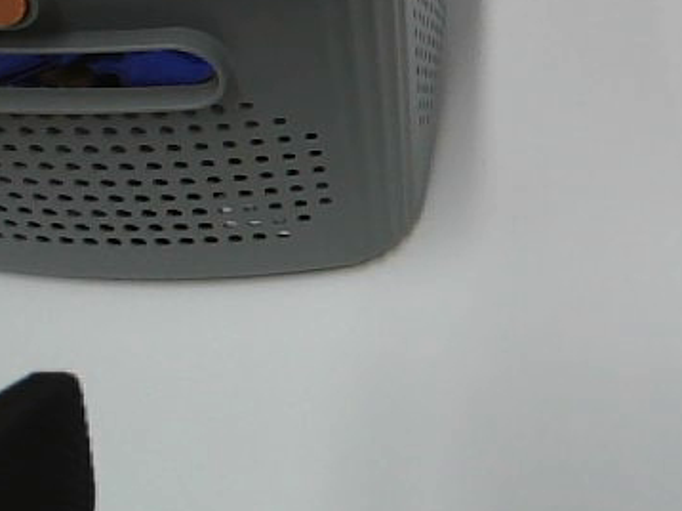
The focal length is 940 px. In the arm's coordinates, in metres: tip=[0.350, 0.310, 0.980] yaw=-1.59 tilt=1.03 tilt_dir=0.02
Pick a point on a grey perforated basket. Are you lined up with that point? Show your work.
Grey perforated basket: pixel (181, 136)
Where the gripper would land if lowered straight down: below the image
Error right in the image ≈ -0.109 m
Error up in the image ≈ 0.182 m
Image right, in the arm's axes = (cos(yaw), sin(yaw)) = (cos(-1.59), sin(-1.59)) = (-0.019, -1.000)
Image up, in the arm's axes = (-sin(yaw), cos(yaw)) = (1.000, -0.019)
Move = error right × image right + error up × image up = -0.109 × (-0.019, -1.000) + 0.182 × (1.000, -0.019) = (0.184, 0.106) m
Target = tip + move = (0.350, 0.310) + (0.184, 0.106) = (0.534, 0.416) m
Distance to move = √(0.184² + 0.106²) = 0.212 m
Lined up (within 0.02 m)? 0.212 ≥ 0.02, so no
